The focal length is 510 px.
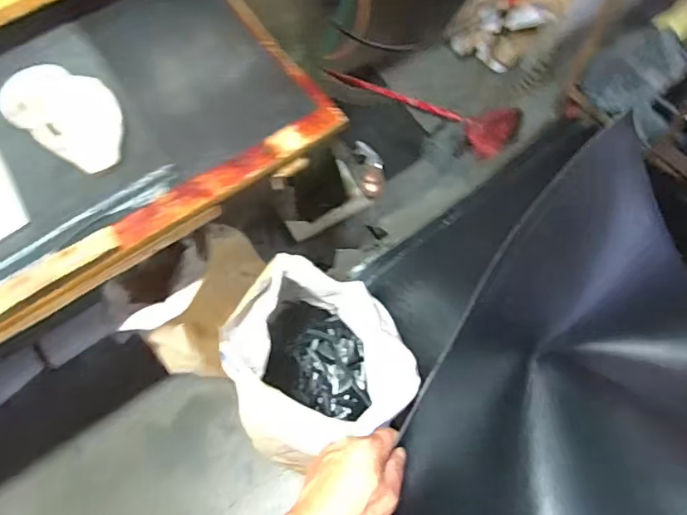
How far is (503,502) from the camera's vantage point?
2.134 ft

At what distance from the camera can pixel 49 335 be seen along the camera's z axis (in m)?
1.486

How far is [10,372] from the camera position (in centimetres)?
147.3

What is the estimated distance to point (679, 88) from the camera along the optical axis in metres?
1.415

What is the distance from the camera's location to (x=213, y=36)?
0.797 meters

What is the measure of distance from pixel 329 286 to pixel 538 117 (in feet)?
4.236

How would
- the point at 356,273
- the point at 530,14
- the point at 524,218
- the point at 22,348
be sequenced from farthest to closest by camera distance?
the point at 530,14, the point at 22,348, the point at 356,273, the point at 524,218

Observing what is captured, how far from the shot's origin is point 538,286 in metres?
0.727

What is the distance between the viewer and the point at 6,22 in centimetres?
71.7

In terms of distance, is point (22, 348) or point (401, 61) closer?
point (22, 348)

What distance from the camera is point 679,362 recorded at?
73.2cm

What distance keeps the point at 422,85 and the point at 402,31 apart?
0.815ft

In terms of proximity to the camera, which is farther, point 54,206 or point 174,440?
point 174,440

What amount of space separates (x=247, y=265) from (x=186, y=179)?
2.208ft

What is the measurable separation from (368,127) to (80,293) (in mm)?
1370

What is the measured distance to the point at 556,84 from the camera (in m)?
1.786

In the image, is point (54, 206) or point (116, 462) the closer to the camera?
point (54, 206)

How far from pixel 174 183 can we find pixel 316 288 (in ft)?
1.411

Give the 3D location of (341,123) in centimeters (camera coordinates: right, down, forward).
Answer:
(-0.4, -19.8, 74.7)

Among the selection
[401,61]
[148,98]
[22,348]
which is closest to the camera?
[148,98]

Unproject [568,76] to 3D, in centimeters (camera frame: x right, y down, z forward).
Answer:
(77.0, -62.1, 172.8)

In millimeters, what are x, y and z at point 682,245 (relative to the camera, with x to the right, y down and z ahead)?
(1052, -37, 1567)

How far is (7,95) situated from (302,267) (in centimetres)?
57.5
